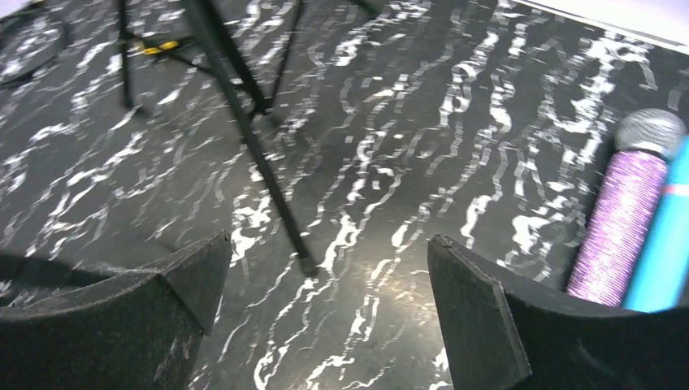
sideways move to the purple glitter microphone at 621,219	26.3 centimeters right
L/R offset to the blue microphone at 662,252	29.2 centimeters right
